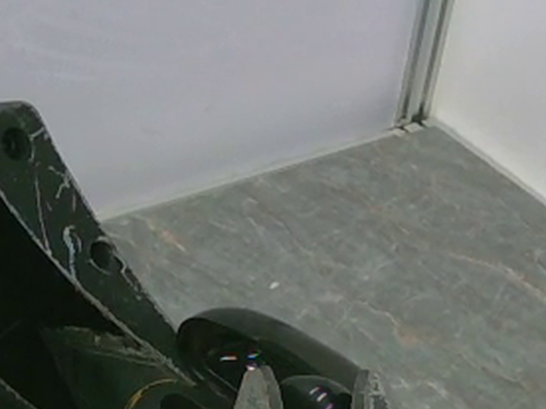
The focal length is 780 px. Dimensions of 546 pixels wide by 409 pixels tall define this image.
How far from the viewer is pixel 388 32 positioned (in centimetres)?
91.6

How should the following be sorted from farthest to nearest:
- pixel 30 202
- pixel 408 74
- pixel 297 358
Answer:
1. pixel 408 74
2. pixel 30 202
3. pixel 297 358

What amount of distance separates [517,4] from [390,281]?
1.136ft

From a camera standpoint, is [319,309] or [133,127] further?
[133,127]

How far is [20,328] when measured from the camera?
19.8 cm

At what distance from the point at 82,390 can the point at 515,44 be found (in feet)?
2.467

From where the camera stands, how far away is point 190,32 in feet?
2.545

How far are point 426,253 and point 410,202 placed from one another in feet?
0.278

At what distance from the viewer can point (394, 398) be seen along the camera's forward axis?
0.590 meters

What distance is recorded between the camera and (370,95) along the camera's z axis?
0.958 m

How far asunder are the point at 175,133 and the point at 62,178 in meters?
0.643

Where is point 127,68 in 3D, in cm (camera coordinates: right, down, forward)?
(-13.5, -12.7, 75.8)

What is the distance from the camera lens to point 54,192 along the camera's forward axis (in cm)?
18.8

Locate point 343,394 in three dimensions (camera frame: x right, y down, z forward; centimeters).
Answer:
(1.4, 3.8, 15.1)

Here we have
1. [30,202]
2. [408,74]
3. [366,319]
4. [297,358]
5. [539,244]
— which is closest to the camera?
[297,358]

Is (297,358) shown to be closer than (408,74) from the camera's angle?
Yes

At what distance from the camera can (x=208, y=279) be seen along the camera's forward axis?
687mm

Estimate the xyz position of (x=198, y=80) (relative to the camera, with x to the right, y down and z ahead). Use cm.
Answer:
(-7.4, -12.4, 81.0)

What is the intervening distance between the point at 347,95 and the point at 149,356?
0.783 meters

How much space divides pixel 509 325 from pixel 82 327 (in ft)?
1.782

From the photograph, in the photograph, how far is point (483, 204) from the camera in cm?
81.1

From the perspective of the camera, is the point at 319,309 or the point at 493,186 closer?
the point at 319,309

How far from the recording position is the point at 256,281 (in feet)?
2.259
